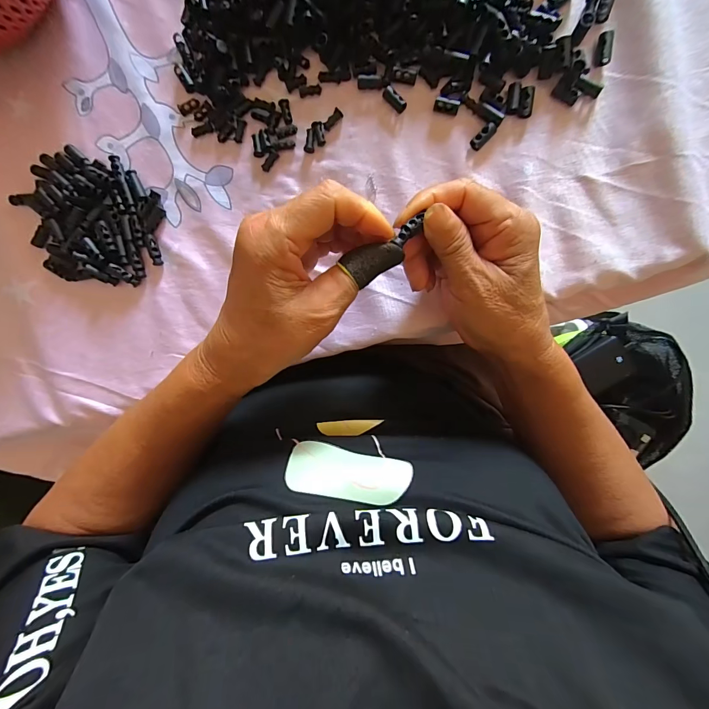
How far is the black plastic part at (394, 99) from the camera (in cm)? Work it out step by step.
Opposite edges: (383, 88), (404, 110)
Real size: about 2.3 cm
Size in pixels = sqrt((404 - 383)^2 + (110 - 88)^2) = 30 px
Focal length: about 360 px
Distance = focal length * real size / size in pixels = 360 * 2.3 / 30 = 27.6 cm
